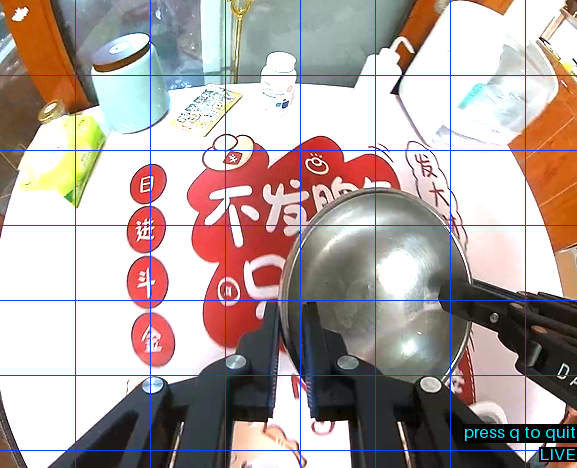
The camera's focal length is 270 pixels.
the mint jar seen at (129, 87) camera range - 0.277 metres
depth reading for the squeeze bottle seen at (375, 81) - 0.381 metres
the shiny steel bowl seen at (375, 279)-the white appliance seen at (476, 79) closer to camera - The shiny steel bowl
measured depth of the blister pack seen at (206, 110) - 0.380 metres
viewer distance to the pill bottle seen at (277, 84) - 0.339 metres
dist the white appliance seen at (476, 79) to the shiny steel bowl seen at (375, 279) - 0.362 metres
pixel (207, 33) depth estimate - 0.341 metres
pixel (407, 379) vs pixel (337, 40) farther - Pixel (337, 40)
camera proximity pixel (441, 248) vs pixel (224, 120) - Pixel (441, 248)
